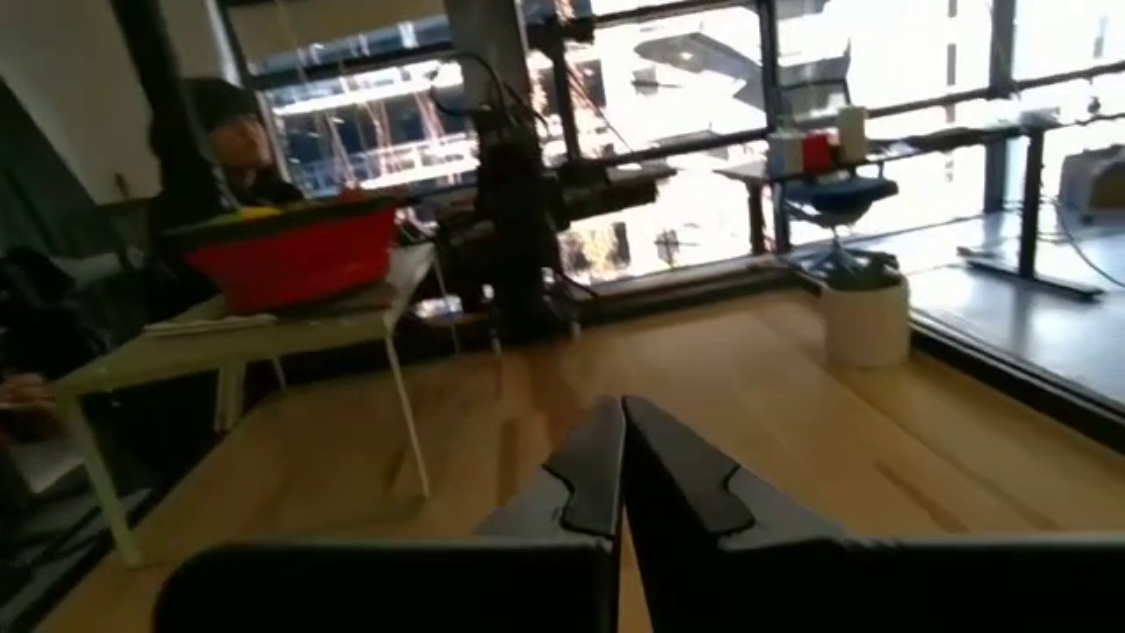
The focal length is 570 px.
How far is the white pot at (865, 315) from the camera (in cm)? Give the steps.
Physical size ≈ 7.2 cm
Opposite edges: (864, 292), (872, 367)
Size in the image = √((872 − 864)² + (367 − 292)²) = 75 px
Depth = focal length × physical size / size in the image = 570 × 7.2 / 75 = 54.7 cm
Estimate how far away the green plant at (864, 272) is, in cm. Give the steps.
Physical size ≈ 6.9 cm
Opposite edges: (825, 279), (898, 268)
Size in the image = √((898 − 825)² + (279 − 268)²) = 74 px
Depth = focal length × physical size / size in the image = 570 × 6.9 / 74 = 53.1 cm
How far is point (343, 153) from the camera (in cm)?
359.5
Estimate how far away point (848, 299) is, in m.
0.514
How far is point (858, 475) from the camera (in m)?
0.382
